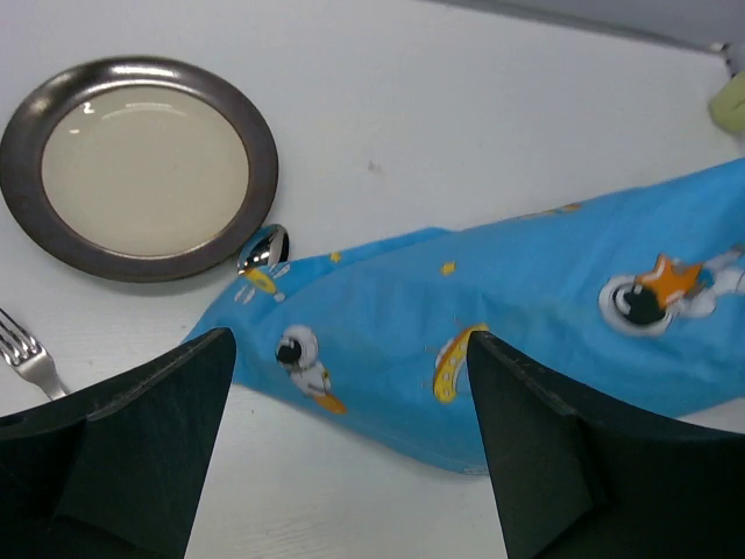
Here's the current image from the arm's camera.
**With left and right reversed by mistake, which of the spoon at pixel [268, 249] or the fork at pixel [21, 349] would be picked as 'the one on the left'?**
the spoon

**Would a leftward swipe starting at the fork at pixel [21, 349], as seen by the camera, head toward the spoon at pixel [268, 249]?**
no

